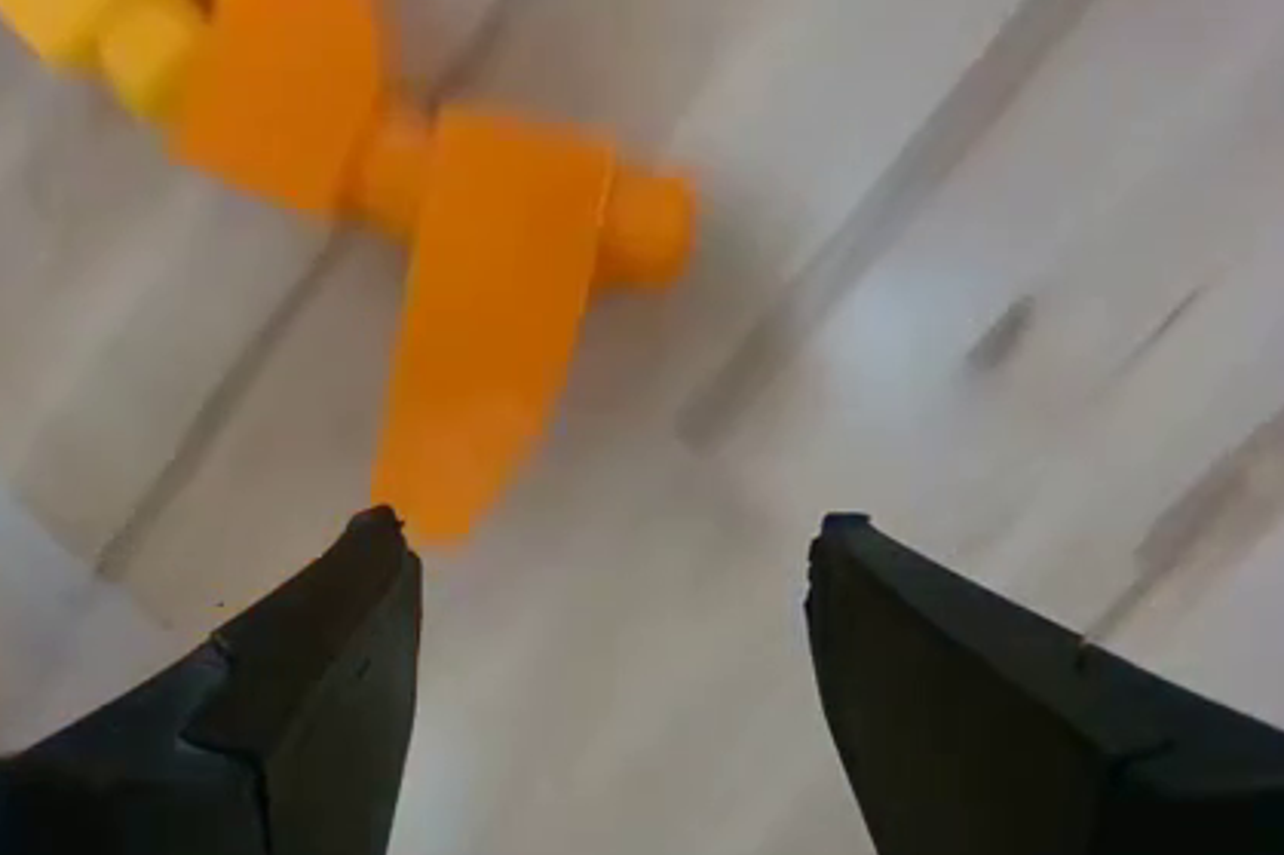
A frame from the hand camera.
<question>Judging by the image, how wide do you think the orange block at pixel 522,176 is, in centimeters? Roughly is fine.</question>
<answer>Looks like 4 cm.</answer>
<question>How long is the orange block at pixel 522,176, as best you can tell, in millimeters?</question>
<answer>It's about 90 mm long.</answer>
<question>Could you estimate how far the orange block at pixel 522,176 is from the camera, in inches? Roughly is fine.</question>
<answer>The camera is 8 in from the orange block at pixel 522,176.</answer>
